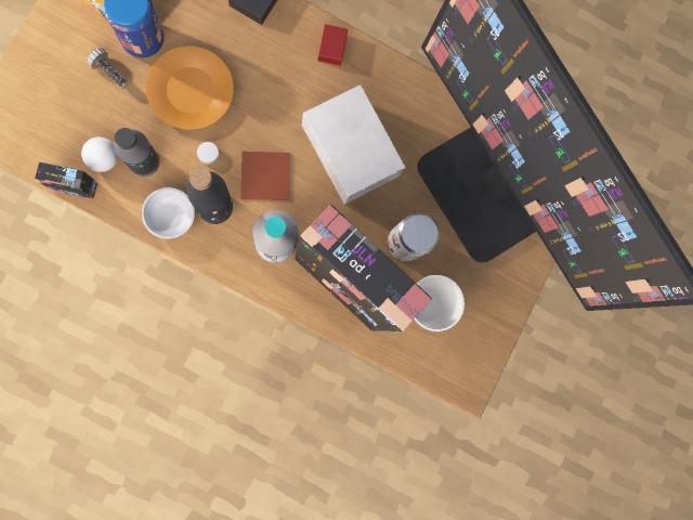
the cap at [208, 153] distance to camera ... 3.8ft
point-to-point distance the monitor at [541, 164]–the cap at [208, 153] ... 1.8ft
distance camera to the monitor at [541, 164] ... 3.1ft
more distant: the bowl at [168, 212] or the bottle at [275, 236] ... The bowl
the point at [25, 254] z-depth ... 5.7ft
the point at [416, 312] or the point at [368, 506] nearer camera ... The point at [416, 312]
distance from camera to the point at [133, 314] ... 5.8ft
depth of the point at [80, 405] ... 5.6ft
